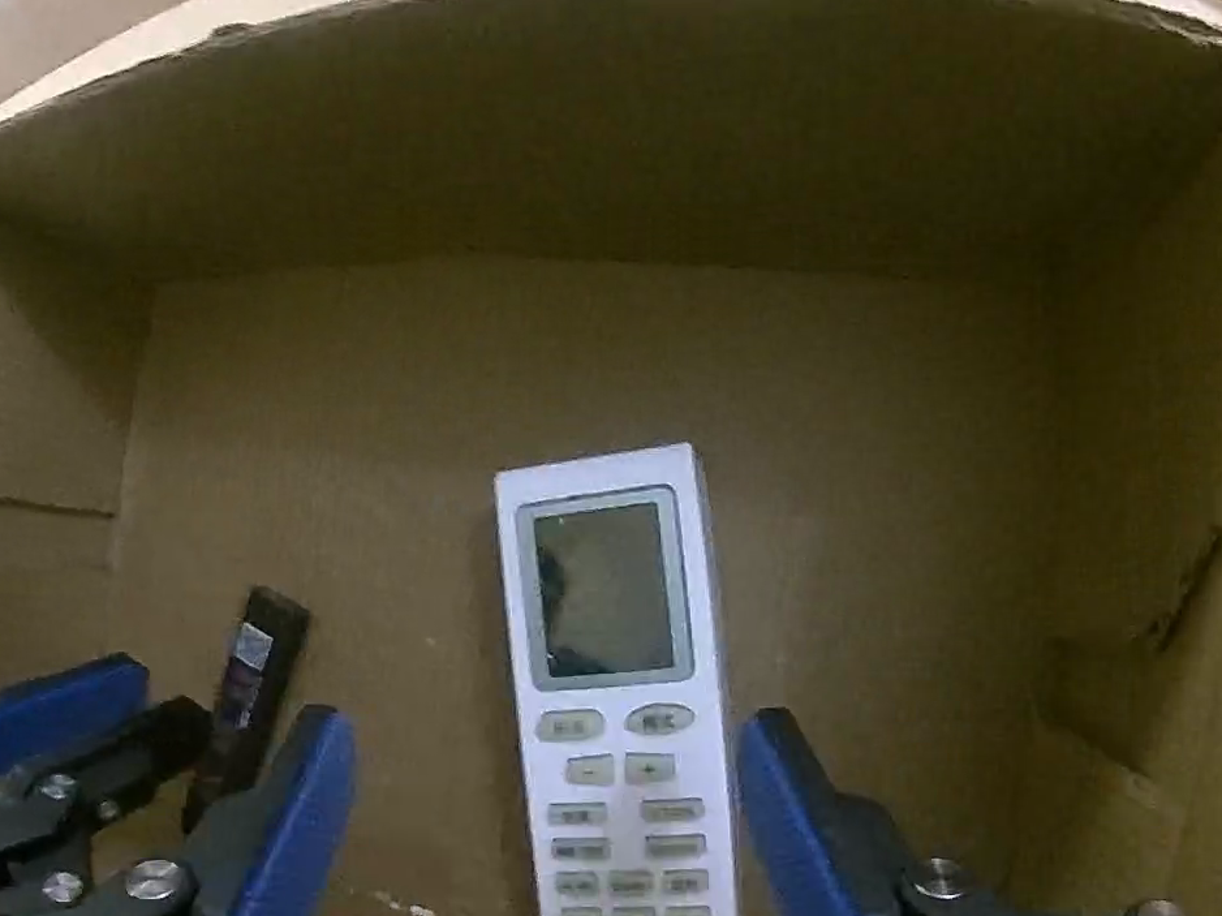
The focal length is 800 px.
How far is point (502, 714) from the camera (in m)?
0.189
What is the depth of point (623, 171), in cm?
14.2
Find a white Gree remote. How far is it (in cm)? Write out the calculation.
Location: (603, 542)
Opposite edges: (519, 737), (725, 717)
Size in the image = sqrt((725 - 519)^2 + (737 - 717)^2) = 207 px
Real size ≈ 4.4 cm
Distance = focal length * real size / size in the image = 800 * 4.4 / 207 = 17.0 cm
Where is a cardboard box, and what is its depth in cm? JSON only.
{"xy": [929, 214], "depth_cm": 13.3}
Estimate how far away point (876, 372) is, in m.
0.168
